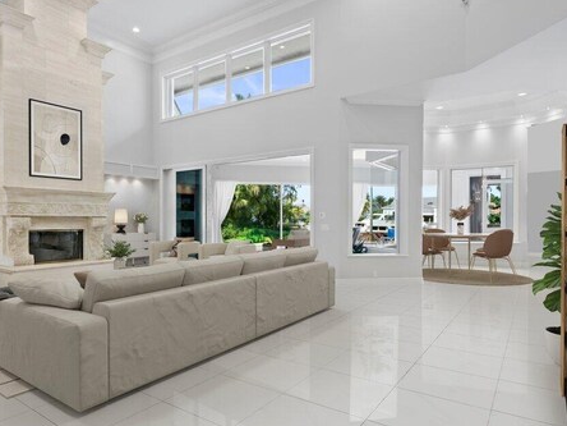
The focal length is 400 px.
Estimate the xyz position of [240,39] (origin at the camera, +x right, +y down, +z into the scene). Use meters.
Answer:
(-1.02, -3.99, 9.14)

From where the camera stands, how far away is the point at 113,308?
97.8 inches

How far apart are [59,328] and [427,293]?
218 inches

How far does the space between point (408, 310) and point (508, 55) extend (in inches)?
148

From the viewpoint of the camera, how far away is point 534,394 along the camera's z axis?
2.91m

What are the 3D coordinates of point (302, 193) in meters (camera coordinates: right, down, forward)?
(0.57, -0.65, 13.68)

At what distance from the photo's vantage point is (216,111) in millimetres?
9455

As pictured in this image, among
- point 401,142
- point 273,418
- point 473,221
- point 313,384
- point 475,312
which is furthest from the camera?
point 473,221

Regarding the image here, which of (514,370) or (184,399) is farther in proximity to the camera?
(514,370)

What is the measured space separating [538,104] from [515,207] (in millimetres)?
2516

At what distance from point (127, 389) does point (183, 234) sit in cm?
811

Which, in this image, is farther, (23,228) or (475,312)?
(23,228)

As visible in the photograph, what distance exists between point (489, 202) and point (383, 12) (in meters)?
6.21

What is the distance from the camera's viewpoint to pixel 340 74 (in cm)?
765

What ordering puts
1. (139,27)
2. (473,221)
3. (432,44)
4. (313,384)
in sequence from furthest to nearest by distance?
1. (473,221)
2. (139,27)
3. (432,44)
4. (313,384)

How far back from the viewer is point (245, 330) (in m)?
3.70

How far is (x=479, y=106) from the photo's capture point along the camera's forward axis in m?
10.1

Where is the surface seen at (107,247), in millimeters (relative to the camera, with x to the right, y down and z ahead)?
(-4254, 831, 9203)

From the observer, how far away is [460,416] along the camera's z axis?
254cm

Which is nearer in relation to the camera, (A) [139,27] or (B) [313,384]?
(B) [313,384]

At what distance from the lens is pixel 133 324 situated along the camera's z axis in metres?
2.60

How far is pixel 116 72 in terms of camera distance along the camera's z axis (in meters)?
9.90

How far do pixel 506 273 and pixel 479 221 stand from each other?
249 centimetres
